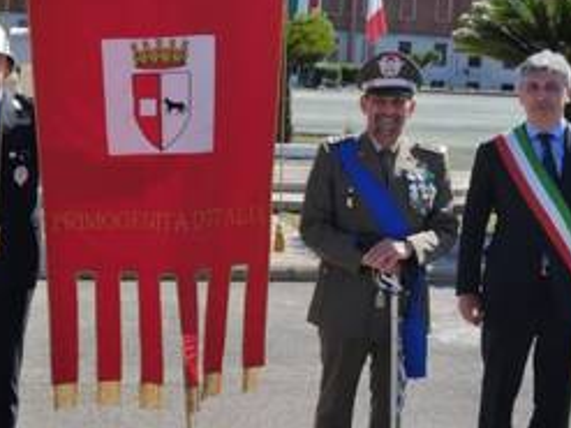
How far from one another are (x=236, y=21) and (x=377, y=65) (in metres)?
0.59

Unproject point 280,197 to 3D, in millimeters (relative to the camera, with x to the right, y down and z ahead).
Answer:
(-66, -202, 14233)

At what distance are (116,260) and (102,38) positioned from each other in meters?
0.89

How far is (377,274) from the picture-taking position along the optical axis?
4492mm

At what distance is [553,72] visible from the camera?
4.62 metres

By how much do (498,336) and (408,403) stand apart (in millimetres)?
1792

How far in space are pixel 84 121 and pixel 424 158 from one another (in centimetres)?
139

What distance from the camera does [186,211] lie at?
181 inches

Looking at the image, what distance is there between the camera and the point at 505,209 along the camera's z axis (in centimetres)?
475

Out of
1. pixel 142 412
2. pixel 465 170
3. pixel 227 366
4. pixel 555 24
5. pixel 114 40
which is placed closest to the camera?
pixel 114 40

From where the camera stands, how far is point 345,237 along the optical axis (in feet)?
14.9

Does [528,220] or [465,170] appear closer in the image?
[528,220]

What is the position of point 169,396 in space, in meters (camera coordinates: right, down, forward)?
(-0.66, 1.04, 6.47)

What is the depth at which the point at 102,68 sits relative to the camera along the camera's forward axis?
444cm

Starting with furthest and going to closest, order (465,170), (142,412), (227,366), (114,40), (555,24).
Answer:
(465,170) → (555,24) → (227,366) → (142,412) → (114,40)

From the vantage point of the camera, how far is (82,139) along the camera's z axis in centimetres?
446

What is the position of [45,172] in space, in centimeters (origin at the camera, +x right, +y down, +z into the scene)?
(-94, -16, 439)

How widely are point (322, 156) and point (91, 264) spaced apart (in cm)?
103

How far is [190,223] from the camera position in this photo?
4.60 meters

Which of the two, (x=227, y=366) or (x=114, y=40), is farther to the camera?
(x=227, y=366)

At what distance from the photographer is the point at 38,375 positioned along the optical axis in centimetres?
667

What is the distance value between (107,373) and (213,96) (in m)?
1.24

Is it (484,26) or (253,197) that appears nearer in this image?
(253,197)
